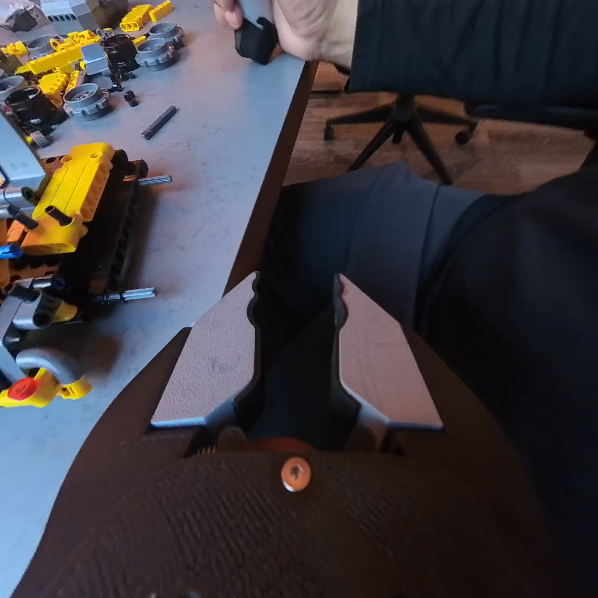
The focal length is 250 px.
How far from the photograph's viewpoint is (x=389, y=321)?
0.313ft

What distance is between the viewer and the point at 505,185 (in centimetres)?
101.1

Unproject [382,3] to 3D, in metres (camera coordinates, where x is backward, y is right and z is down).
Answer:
(-0.198, 0.066, -0.233)

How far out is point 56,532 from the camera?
45 millimetres

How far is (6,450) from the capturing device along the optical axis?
0.344 ft

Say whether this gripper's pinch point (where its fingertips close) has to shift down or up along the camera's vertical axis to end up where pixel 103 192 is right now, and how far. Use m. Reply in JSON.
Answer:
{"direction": "up", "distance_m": 0.047}

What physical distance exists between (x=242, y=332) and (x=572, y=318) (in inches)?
5.57

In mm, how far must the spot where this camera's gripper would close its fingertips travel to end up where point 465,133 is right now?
1383

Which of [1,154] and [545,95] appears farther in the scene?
[545,95]

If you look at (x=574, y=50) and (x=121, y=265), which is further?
(x=574, y=50)

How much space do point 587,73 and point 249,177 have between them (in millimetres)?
291

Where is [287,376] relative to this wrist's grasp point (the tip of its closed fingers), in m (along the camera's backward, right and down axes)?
(-0.048, -0.009, 0.077)

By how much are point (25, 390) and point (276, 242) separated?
25.5 centimetres

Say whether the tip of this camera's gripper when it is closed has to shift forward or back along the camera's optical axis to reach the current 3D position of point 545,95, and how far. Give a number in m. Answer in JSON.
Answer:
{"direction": "forward", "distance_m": 0.074}

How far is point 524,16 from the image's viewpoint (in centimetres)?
19.6

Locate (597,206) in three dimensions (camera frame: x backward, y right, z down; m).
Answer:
(-0.108, 0.128, -0.040)

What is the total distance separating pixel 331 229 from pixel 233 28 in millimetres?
195

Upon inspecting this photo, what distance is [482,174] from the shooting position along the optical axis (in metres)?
1.048

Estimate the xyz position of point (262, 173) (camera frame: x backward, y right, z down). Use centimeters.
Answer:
(-16.8, -2.4, -8.5)

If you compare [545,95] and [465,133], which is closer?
[545,95]

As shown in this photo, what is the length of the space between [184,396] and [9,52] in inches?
17.71

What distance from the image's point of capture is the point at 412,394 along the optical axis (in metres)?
0.069

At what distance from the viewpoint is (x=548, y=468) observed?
100mm

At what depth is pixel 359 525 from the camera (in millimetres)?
43

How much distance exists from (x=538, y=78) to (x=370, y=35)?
152 millimetres

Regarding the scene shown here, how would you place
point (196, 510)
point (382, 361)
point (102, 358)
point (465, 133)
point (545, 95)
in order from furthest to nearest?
1. point (465, 133)
2. point (545, 95)
3. point (102, 358)
4. point (382, 361)
5. point (196, 510)

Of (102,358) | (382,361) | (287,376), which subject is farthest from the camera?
(287,376)
